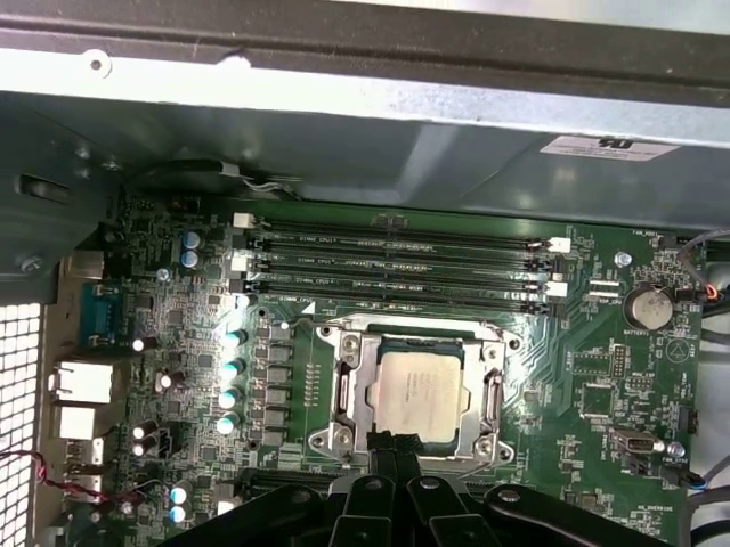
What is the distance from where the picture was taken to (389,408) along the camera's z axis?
0.712 ft

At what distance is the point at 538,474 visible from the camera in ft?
0.743

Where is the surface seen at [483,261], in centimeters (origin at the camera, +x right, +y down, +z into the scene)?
(5.8, -0.9, 22.3)

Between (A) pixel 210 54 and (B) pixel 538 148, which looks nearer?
(A) pixel 210 54

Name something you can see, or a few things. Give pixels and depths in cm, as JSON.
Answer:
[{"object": "chip", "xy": [419, 393], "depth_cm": 21.7}, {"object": "cover", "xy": [362, 381], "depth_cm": 21.7}, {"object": "socket", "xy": [343, 435], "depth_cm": 22.0}]

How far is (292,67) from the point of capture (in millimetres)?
75

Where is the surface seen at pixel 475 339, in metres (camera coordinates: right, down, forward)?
(0.054, 0.029, 0.220)

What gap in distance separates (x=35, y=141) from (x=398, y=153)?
0.358 ft

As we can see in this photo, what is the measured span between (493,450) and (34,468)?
8.04 inches

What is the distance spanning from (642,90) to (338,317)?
0.168 metres

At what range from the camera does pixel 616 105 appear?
76 millimetres

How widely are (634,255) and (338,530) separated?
0.680 ft

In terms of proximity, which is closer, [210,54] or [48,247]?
[210,54]

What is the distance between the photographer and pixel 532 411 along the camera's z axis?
0.226 meters

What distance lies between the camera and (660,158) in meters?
0.120

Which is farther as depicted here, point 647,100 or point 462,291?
point 462,291

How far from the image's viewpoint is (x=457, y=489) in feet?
0.369

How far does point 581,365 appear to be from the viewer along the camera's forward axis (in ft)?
0.742
